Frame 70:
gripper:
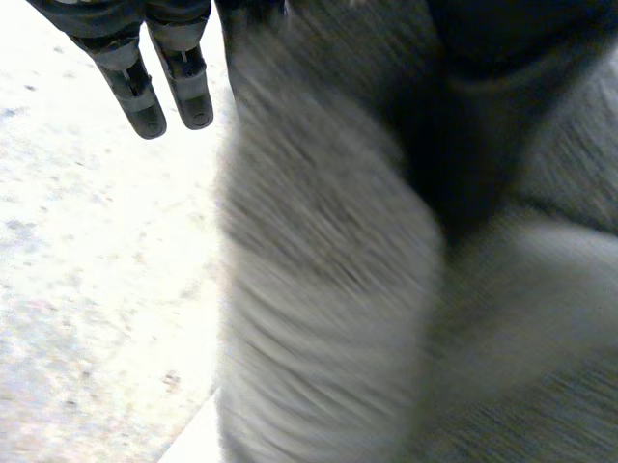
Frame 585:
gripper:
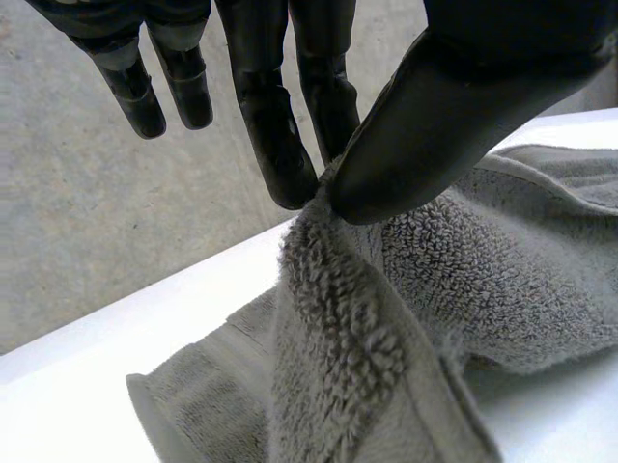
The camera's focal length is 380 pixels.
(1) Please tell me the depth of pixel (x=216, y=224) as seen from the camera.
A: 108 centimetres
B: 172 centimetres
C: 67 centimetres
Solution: C
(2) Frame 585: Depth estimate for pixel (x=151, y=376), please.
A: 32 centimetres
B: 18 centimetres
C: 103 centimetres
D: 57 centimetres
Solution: A
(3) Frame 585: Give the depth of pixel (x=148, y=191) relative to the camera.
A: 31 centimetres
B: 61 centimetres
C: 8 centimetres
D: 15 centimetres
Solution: B
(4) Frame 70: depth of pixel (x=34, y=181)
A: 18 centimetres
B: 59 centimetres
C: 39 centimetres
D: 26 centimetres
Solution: B
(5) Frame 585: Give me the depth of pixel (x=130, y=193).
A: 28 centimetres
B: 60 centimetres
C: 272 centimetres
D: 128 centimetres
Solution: B
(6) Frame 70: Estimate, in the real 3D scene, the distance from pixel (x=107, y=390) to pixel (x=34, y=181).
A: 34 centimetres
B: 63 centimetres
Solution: A
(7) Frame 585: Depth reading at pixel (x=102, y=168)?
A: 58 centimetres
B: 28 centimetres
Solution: A
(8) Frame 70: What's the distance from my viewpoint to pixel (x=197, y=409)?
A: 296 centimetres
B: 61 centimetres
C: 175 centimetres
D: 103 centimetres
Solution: B
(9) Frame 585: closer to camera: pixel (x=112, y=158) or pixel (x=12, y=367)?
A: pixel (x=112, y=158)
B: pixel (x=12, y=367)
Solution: B
